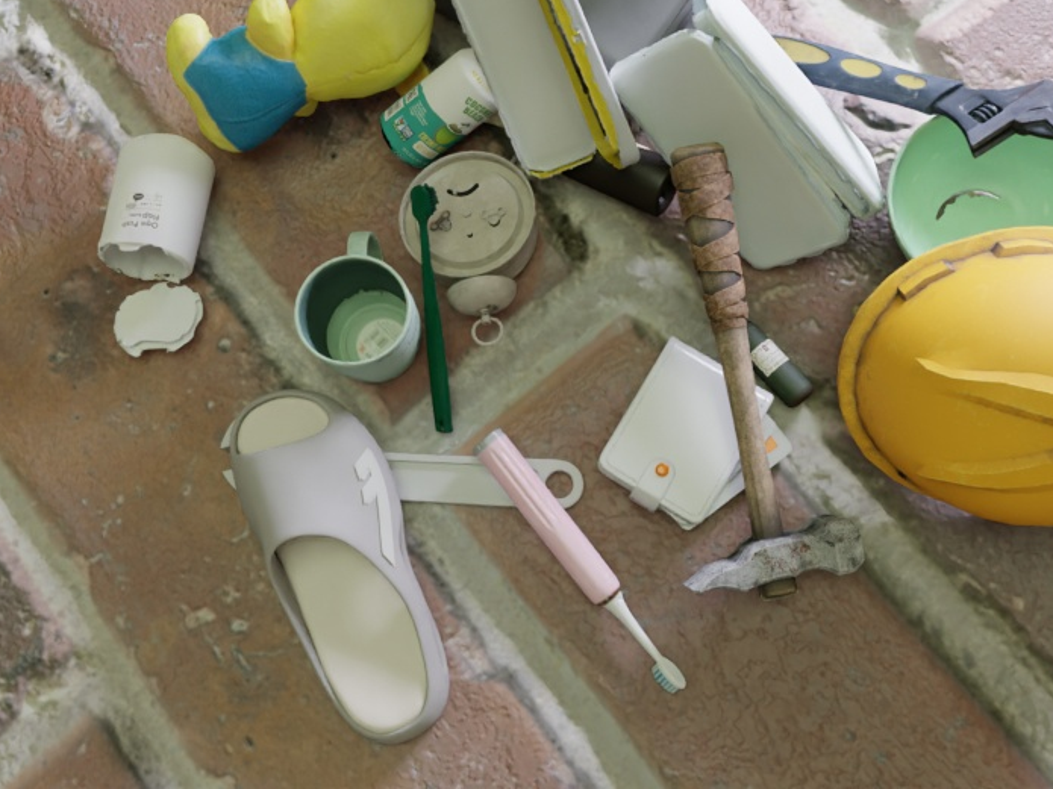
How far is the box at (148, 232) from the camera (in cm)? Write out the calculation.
Opposite edges: (158, 132), (139, 358)
Physical size across the line of sight ≈ 17.7 cm
Apparent size = √((158 - 139)² + (358 - 132)²) = 227 px
Focal length ≈ 1390 px
Distance from the camera = focal length × physical size / apparent size = 1390 × 17.7 / 227 = 108.4 cm
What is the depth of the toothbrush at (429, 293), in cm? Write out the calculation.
Opposite edges: (421, 184), (440, 432)
Physical size across the line of sight ≈ 18.4 cm
Apparent size = √((440 - 421)² + (432 - 184)²) = 249 px
Distance from the camera = focal length × physical size / apparent size = 1390 × 18.4 / 249 = 102.7 cm
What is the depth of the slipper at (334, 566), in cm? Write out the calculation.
Opposite edges: (278, 391), (416, 736)
Physical size across the line of sight ≈ 26.2 cm
Apparent size = √((416 - 278)² + (736 - 391)²) = 372 px
Distance from the camera = focal length × physical size / apparent size = 1390 × 26.2 / 372 = 97.9 cm
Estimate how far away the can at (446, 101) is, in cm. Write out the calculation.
Opposite edges: (386, 141), (487, 80)
Physical size across the line of sight ≈ 9.2 cm
Apparent size = √((487 - 386)² + (141 - 80)²) = 118 px
Distance from the camera = focal length × physical size / apparent size = 1390 × 9.2 / 118 = 108.4 cm
